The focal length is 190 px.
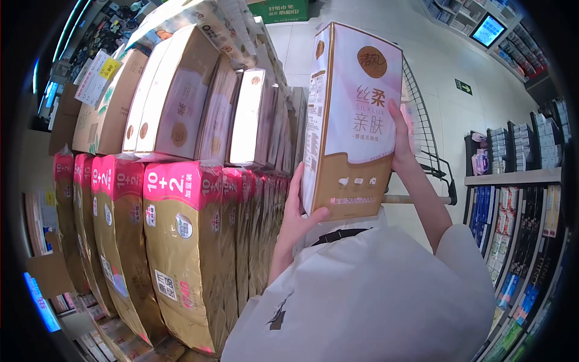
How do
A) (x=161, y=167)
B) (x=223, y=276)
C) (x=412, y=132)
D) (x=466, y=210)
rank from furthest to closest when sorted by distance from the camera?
(x=466, y=210)
(x=412, y=132)
(x=223, y=276)
(x=161, y=167)

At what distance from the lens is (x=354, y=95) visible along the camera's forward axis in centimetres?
24.7

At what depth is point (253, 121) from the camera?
0.574 meters

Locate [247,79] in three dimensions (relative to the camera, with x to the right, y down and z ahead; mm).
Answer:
(-167, -383, 581)

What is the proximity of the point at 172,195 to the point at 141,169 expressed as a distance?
0.135m

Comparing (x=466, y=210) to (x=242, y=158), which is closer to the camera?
(x=242, y=158)

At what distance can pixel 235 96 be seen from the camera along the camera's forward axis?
58.5 centimetres

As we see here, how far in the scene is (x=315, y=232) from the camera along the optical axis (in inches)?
18.50

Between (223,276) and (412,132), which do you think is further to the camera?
(412,132)

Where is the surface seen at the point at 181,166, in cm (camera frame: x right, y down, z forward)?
(-24.1, -3.8, 34.3)

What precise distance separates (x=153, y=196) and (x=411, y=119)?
3.383 ft

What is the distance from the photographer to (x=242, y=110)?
0.581 m

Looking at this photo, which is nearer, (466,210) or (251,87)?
(251,87)

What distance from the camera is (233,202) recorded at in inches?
19.59

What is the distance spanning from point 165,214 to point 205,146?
0.706 ft

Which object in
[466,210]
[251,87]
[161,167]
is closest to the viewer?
[161,167]

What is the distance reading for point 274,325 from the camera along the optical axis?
8.94 inches

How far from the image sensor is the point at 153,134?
11.50 inches

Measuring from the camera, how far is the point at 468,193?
116.4cm

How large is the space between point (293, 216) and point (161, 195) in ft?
0.998

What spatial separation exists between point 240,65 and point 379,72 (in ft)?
1.763

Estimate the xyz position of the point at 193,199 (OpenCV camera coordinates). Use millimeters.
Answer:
(-202, 29, 335)

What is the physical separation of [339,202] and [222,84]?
1.608 ft
